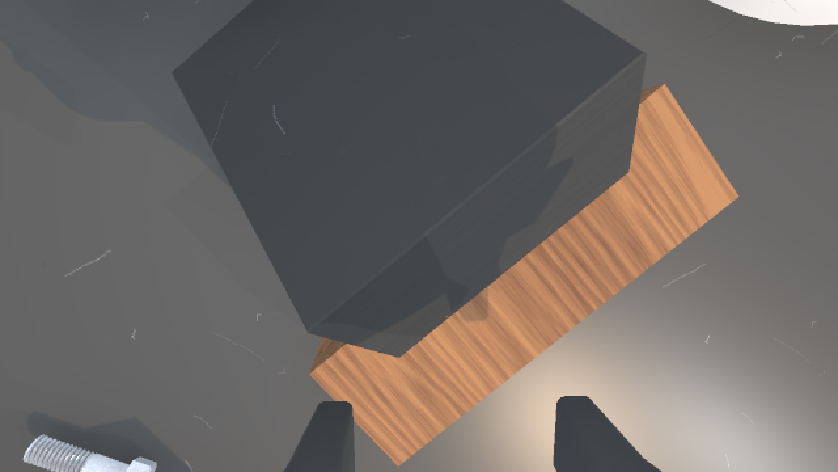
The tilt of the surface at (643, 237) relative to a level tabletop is 0°.
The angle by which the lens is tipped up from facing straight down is 11°.
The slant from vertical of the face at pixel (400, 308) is 39°.
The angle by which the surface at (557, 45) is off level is 39°.
